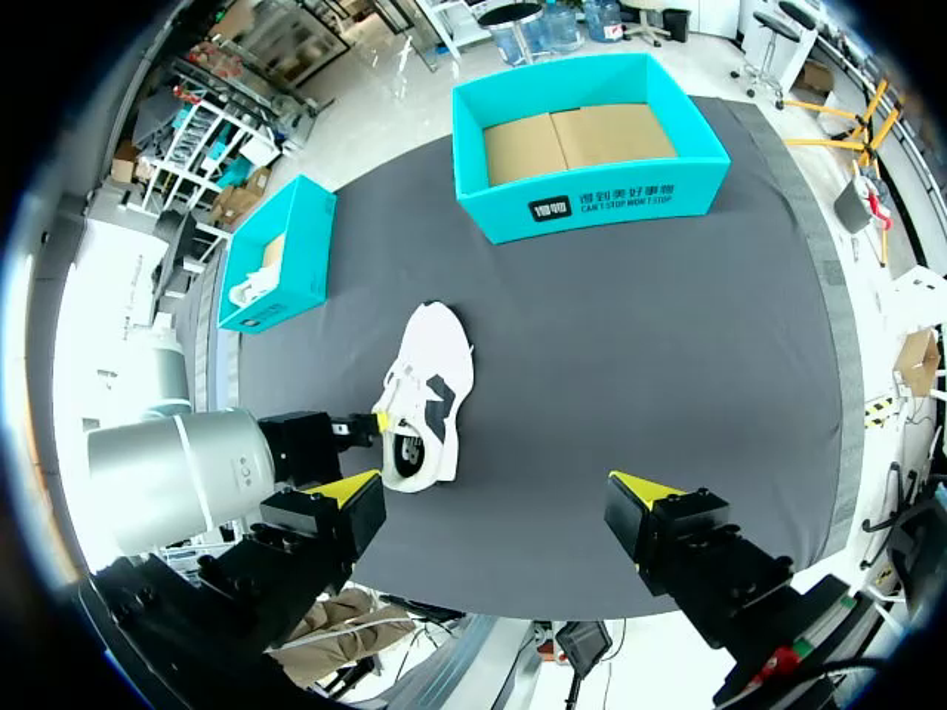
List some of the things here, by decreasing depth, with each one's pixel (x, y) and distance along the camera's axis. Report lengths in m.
- turquoise cardboard box: [290, 231], 0.505 m
- brown cardboard box: [530, 147], 0.477 m
- turquoise cardboard box: [601, 139], 0.436 m

